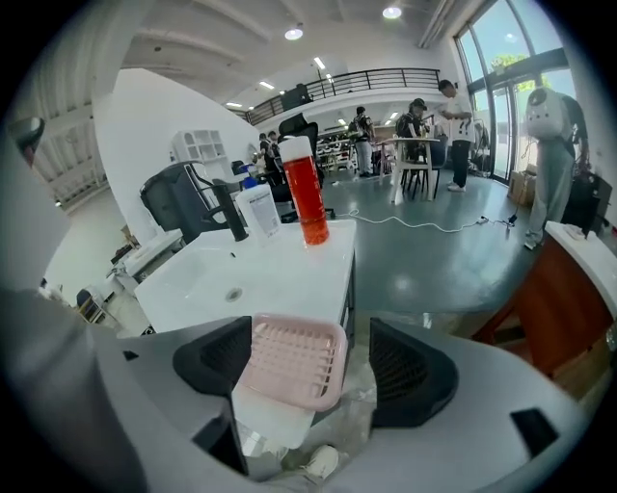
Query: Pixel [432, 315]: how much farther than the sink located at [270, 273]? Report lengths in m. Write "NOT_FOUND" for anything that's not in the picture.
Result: ~0.243m
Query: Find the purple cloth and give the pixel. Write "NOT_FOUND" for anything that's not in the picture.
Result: NOT_FOUND
